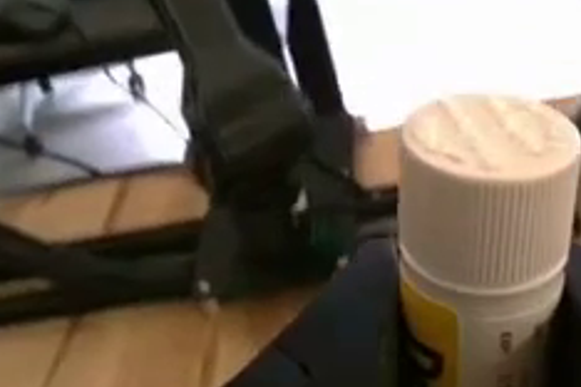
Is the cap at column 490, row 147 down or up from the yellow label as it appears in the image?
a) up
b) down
a) up
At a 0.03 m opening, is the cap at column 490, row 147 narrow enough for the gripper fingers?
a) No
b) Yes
b) Yes
